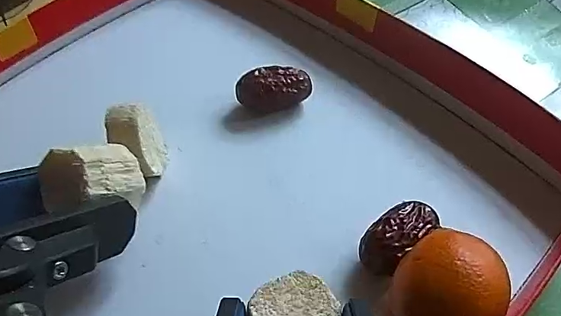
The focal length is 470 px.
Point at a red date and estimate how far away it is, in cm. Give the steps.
Location: (398, 235)
Endpoints: (363, 268), (426, 204)
Size in the image = sqrt((426 - 363)^2 + (268 - 204)^2) = 90 px
Actual size ≈ 2.9 cm
Distance = focal length * actual size / size in the image = 470 * 2.9 / 90 = 15.1 cm
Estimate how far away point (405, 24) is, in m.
0.194
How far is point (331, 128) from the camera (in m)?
0.190
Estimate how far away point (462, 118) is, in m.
0.192
